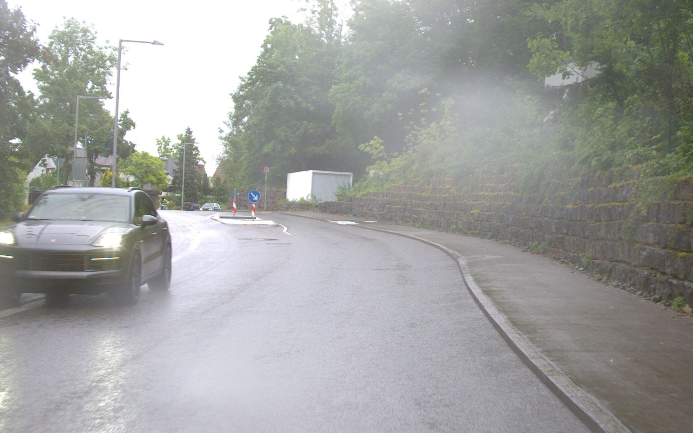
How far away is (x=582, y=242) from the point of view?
28805 millimetres

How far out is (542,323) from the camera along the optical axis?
15465 mm

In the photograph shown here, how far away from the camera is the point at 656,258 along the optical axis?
19439 millimetres

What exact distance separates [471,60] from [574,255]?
50582 millimetres

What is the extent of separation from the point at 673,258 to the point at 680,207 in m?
1.71

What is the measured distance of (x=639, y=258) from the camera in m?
20.7

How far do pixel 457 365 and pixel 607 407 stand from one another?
124 inches

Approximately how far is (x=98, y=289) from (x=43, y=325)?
2.30 meters

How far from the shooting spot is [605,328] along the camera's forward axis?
48.7 ft

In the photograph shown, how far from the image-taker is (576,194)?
107ft

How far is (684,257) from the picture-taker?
17.8m

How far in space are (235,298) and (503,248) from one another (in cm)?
2156

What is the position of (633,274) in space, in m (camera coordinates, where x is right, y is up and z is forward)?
(4.84, -0.98, 20.94)

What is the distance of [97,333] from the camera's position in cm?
1428

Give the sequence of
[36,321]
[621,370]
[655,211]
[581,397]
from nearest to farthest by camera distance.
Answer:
[581,397], [621,370], [36,321], [655,211]

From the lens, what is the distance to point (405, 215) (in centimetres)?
6292

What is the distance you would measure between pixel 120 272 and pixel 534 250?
70.4ft

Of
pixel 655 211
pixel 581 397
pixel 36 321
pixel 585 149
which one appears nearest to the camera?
pixel 581 397

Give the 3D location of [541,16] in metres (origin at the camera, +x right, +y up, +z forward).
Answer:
(11.82, 12.06, 75.29)

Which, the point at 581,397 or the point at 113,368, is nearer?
the point at 581,397

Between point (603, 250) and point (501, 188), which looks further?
point (501, 188)

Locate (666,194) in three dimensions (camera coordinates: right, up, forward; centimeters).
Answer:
(486, 34, 1887)

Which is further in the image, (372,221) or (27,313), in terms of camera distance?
(372,221)
